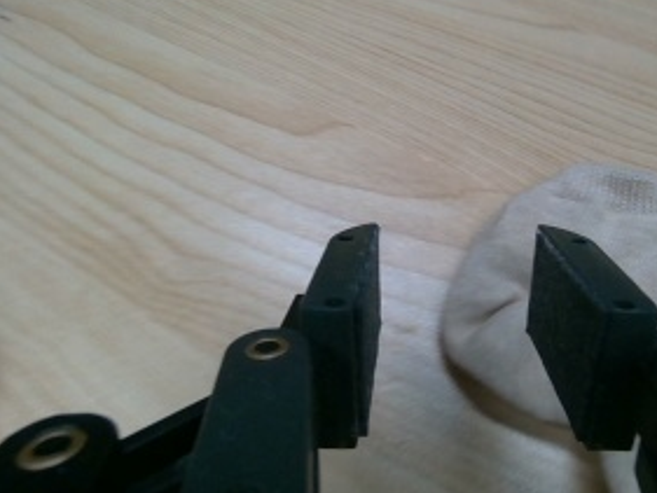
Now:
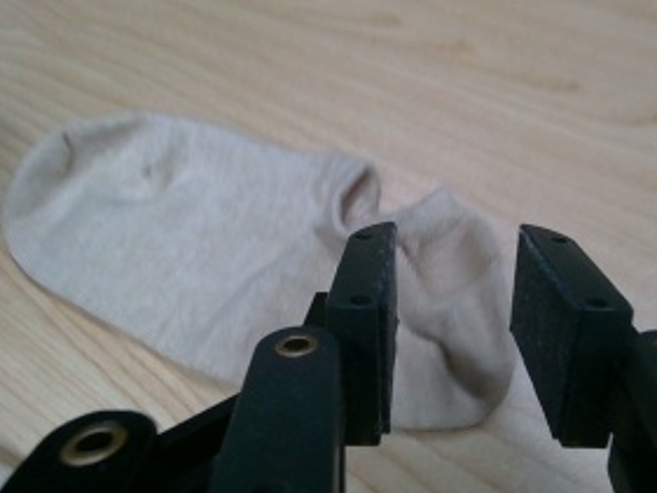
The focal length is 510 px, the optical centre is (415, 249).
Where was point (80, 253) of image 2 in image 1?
out of view
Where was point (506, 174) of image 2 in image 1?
[294, 10]
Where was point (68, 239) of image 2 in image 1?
out of view
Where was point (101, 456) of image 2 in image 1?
on the gripper
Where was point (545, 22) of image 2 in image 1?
out of view
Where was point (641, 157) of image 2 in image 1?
[412, 2]
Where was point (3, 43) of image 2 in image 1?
out of view
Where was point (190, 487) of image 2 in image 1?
on the gripper
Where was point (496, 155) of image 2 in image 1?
out of view
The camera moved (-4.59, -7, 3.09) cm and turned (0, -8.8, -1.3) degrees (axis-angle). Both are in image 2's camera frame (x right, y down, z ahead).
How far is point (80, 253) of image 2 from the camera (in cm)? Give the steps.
Same point in image 1: out of view, so can't triangulate
Depth ≈ 16.9 cm
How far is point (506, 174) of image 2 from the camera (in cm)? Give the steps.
Same point in image 1: (294, 10)
Lens distortion: small
Corrected for the turn = (294, 10) rotated by (0, 8.8, 1.3) degrees = (380, 14)
Shift in y = 14 - 174 = -160 px
Pixels from centre = 14 - 249 = -235 px
Depth = (focal length · move down - pixels from centre · move ahead) / shift = (510 · (-7) - (-235) · 3.09) / (-160) = (-3570 - (-726.15)) / (-160) = -2843.85 / (-160) = 17.8 cm
